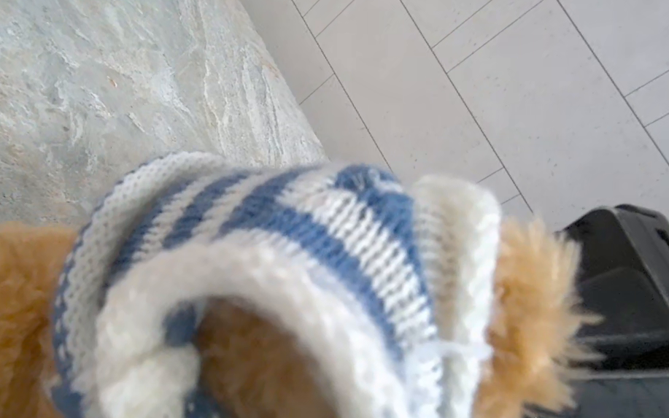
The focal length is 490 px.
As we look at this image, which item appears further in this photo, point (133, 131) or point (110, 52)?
point (110, 52)

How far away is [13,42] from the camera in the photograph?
0.355 m

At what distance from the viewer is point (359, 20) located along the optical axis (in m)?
0.752

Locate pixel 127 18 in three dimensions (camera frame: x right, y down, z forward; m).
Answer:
(-0.221, -0.189, 0.493)

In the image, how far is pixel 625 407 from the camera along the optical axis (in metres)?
0.131

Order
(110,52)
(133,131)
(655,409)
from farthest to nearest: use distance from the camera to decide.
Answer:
(110,52) → (133,131) → (655,409)

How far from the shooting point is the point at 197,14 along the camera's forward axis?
62.0cm

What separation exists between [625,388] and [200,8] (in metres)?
0.630

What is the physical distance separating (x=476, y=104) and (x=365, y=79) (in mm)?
154

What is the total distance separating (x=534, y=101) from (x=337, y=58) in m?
0.267

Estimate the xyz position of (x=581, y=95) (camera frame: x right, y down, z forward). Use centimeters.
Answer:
(27.3, -12.0, 66.9)

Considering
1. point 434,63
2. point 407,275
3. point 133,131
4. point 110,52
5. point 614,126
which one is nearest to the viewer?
point 407,275

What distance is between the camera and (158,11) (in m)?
0.551

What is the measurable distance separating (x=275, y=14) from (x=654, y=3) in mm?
466

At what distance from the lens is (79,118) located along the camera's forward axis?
0.372 meters

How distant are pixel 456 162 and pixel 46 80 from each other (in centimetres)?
53.5

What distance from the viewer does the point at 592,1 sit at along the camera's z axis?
653 mm

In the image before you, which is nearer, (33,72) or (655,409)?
(655,409)

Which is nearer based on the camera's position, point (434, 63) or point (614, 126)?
point (614, 126)

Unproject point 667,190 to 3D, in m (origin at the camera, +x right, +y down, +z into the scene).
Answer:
(0.352, -0.016, 0.652)

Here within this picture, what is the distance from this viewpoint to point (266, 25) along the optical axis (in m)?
0.809

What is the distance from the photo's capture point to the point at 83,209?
33.4cm

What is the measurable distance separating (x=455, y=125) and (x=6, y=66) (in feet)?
1.834
